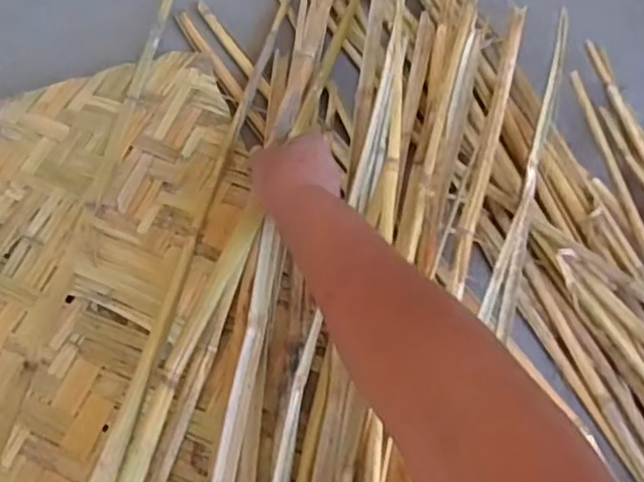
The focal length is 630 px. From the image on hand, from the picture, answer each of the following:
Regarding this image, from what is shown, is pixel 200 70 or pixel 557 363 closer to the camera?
pixel 557 363

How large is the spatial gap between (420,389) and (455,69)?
1.473 feet

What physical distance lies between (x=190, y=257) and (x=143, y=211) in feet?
0.246

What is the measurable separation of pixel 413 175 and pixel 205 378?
0.867ft

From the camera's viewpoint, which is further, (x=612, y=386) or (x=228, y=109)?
(x=228, y=109)

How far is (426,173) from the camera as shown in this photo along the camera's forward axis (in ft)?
1.964

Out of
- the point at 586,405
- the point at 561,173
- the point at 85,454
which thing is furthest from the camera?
the point at 561,173

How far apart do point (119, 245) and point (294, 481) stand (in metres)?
0.256

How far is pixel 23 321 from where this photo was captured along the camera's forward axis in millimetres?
525

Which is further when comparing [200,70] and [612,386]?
[200,70]

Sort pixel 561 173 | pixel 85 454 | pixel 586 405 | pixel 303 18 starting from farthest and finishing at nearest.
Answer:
pixel 303 18
pixel 561 173
pixel 586 405
pixel 85 454

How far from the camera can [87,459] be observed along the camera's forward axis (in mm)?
485

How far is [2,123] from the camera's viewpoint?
0.595 meters

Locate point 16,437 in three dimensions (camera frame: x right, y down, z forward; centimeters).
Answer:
(-25.2, 16.2, 48.6)

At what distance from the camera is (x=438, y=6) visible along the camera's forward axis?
73.2 cm

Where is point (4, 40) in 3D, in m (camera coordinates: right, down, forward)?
(-0.366, -0.231, 0.663)

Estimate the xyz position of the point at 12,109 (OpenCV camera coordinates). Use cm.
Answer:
(-32.4, -13.8, 60.5)

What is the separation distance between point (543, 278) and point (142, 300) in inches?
14.21

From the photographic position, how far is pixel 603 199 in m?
0.637

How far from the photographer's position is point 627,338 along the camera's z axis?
1.910 ft

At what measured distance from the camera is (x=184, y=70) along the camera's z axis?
65.9 centimetres

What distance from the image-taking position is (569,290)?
59.6cm

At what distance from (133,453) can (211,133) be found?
1.040 ft
